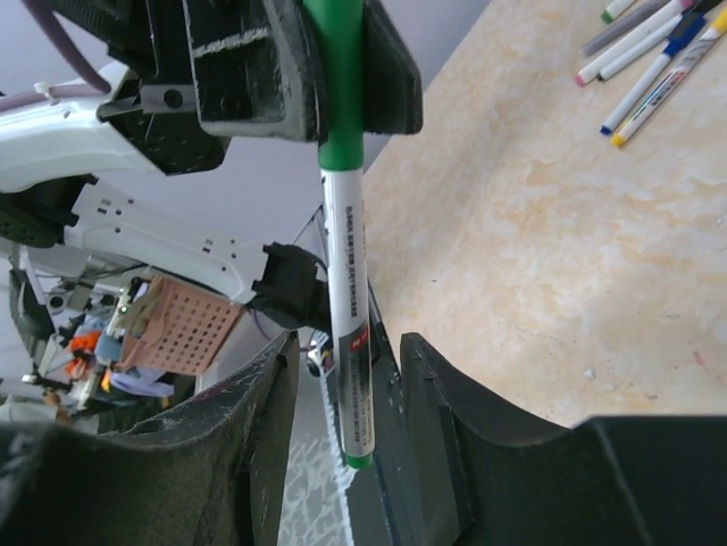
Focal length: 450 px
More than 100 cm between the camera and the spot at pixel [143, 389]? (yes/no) Yes
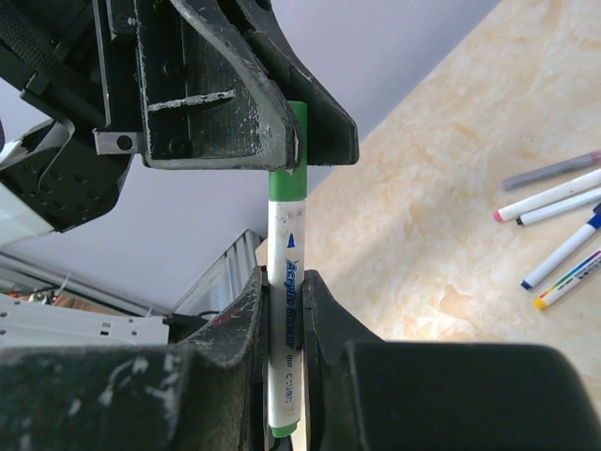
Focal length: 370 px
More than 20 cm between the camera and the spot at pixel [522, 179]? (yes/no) Yes
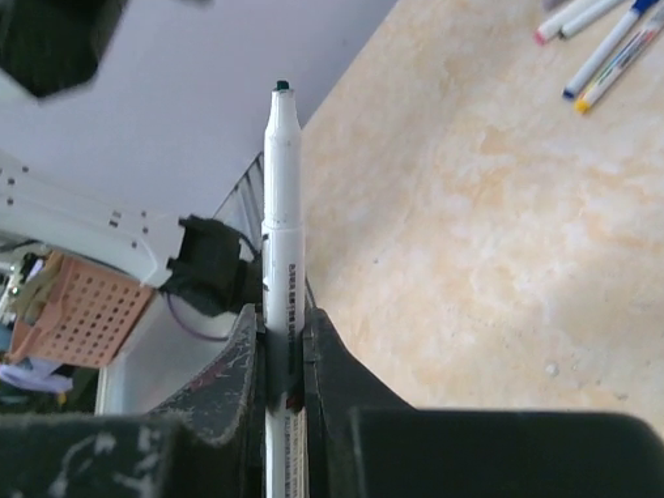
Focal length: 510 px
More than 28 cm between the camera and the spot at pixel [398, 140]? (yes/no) Yes
